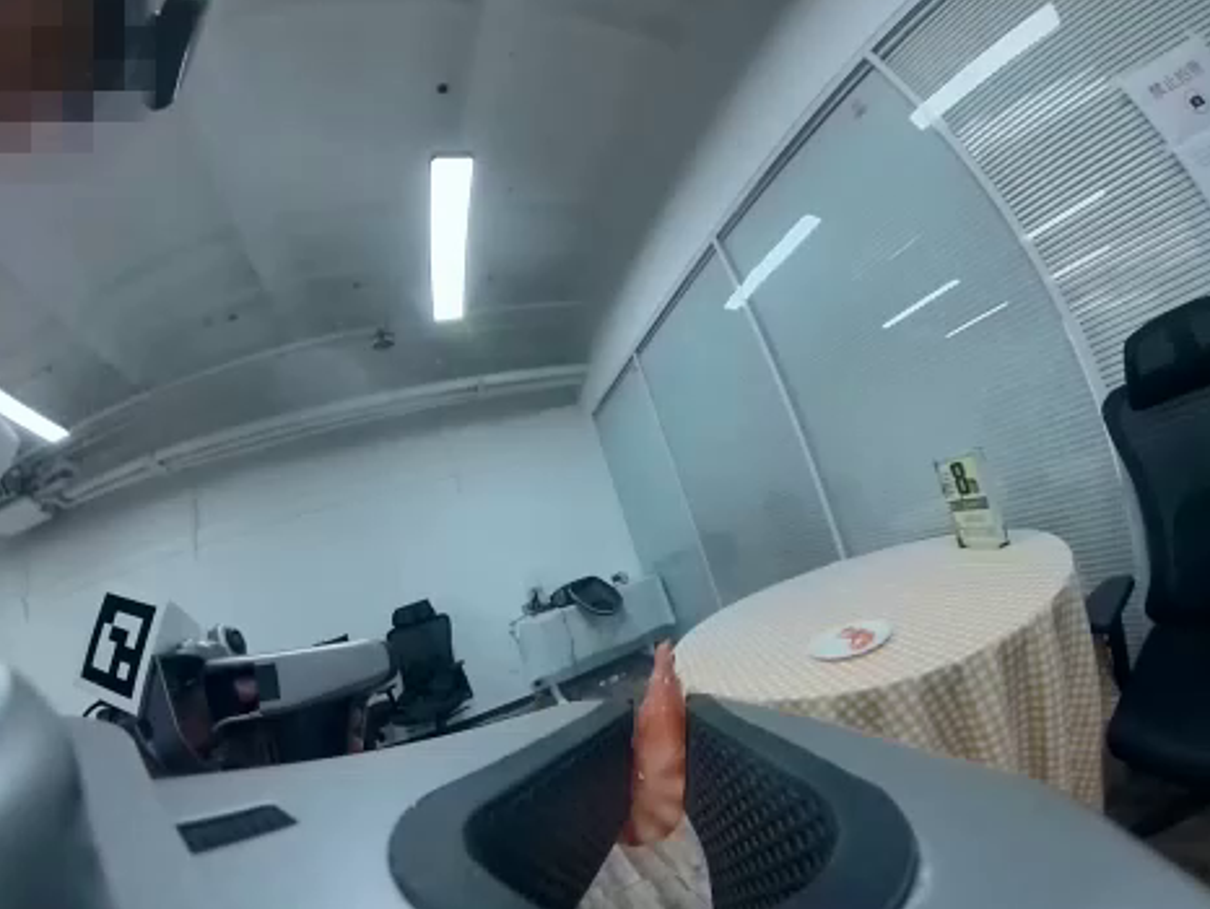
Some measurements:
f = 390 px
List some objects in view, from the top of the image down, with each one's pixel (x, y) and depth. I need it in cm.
1. table sign card: [964, 479]; 84.2 cm
2. white plate: [850, 640]; 65.4 cm
3. black office chair: [434, 684]; 237.7 cm

